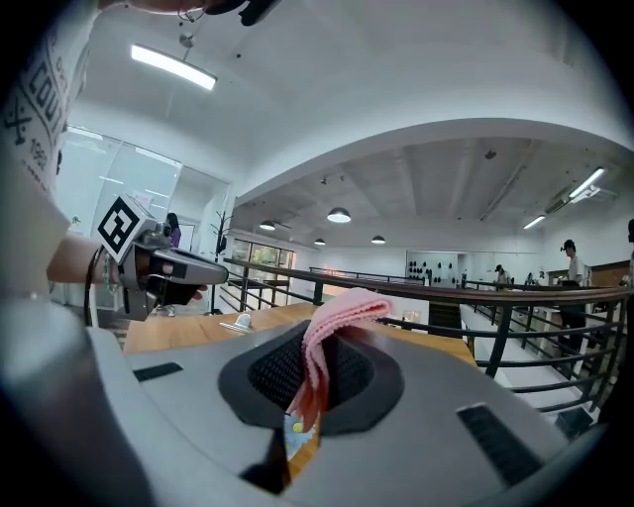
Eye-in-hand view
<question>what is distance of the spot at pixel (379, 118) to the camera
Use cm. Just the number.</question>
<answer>96.8</answer>
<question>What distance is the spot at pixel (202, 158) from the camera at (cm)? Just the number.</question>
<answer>189.4</answer>
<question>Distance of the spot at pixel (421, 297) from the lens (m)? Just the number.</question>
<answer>0.724</answer>
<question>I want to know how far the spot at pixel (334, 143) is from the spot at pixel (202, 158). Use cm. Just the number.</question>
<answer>222.5</answer>
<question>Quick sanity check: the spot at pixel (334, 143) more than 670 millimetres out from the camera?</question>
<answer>yes</answer>
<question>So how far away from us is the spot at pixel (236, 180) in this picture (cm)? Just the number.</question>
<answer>240.7</answer>
